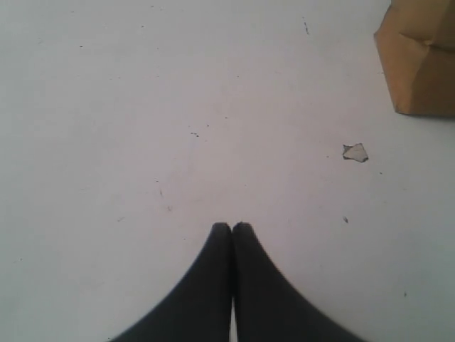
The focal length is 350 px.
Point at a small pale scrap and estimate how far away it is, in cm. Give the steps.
Position in the image: (355, 151)
Edges: (343, 153), (366, 153)
Size in the image = 366 - 343 = 23 px
Physical size ≈ 2.1 cm
Depth = focal length * physical size / size in the image = 350 * 2.1 / 23 = 32.0 cm
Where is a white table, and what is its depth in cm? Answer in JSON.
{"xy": [143, 107], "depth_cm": 35.7}
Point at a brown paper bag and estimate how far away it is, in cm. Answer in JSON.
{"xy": [423, 68], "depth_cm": 30.4}
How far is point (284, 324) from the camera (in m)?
0.064
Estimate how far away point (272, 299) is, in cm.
7.3
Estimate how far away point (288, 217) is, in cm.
27.2
